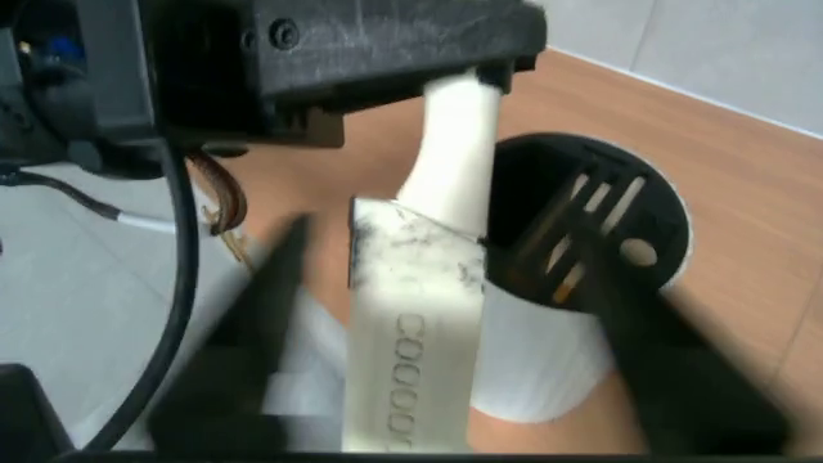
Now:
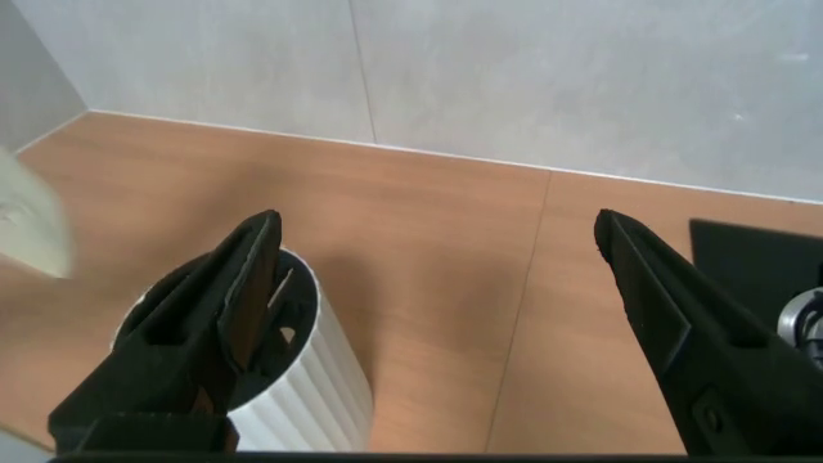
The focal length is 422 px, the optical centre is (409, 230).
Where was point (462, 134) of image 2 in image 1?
[771, 80]
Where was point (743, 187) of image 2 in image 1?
out of view
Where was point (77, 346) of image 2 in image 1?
[310, 193]
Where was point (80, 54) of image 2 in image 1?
out of view
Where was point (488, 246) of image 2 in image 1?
[763, 222]
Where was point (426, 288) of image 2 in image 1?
hidden
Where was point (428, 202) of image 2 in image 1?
[691, 152]
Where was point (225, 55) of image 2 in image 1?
out of view
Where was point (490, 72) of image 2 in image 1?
out of view
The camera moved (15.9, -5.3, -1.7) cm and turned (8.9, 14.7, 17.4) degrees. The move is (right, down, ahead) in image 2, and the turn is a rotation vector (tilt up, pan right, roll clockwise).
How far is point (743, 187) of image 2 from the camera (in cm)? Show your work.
Same point in image 1: out of view, so can't triangulate
Depth by eye ~ 55.3 cm
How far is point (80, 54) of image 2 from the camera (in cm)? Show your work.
Same point in image 1: out of view, so can't triangulate
Depth by eye ~ 86.8 cm
